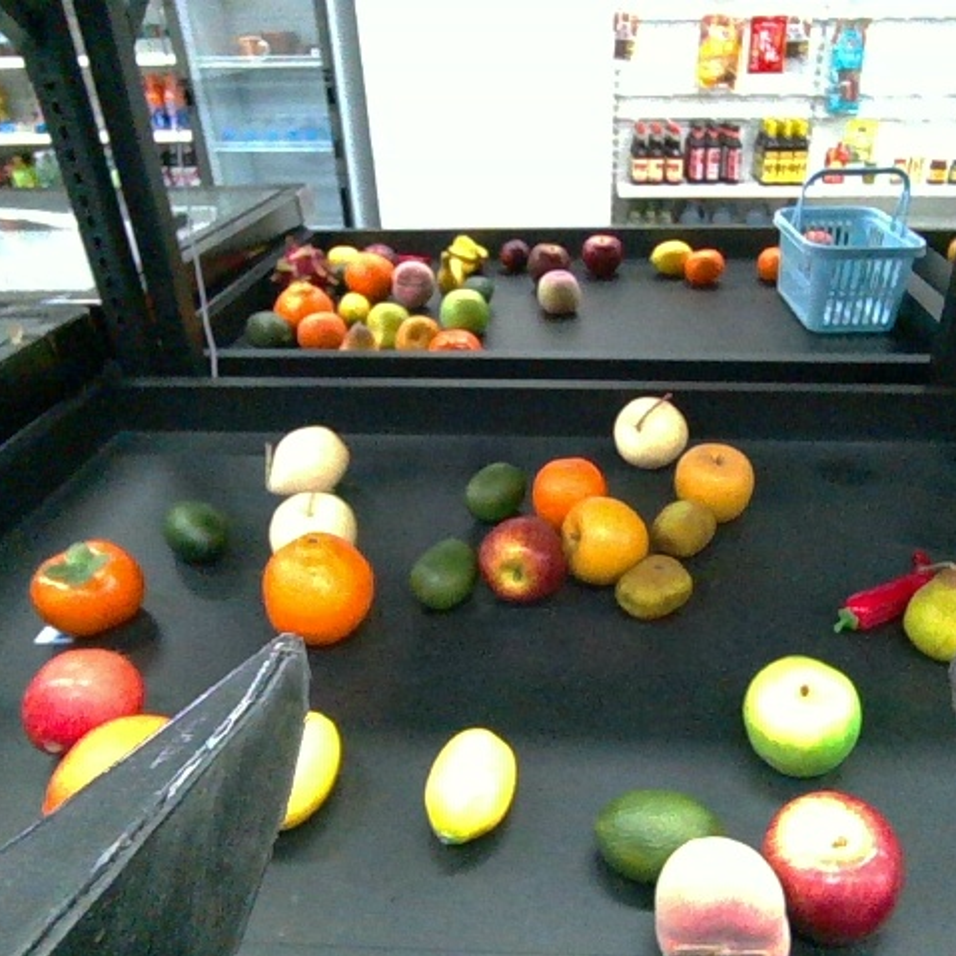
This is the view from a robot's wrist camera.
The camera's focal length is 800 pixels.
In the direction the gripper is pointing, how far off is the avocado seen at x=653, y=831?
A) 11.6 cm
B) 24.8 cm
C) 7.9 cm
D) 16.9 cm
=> B)
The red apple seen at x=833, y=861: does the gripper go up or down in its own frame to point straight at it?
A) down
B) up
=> A)
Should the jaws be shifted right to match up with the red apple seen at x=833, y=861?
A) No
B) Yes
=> B)
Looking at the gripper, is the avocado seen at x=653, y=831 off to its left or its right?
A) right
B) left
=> A)
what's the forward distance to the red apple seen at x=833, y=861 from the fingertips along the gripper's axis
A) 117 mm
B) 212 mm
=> B)
